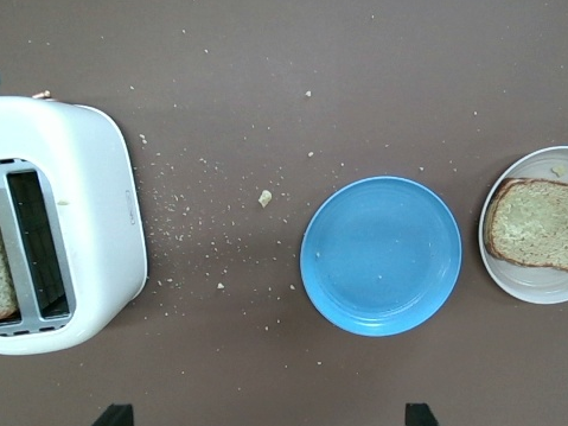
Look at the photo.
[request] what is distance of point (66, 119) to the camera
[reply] 40.3 cm
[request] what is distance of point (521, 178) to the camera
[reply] 54.8 cm
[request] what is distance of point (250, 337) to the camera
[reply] 57.9 cm
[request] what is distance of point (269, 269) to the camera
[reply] 56.8 cm
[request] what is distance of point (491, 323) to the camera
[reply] 58.9 cm
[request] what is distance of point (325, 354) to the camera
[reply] 58.6 cm
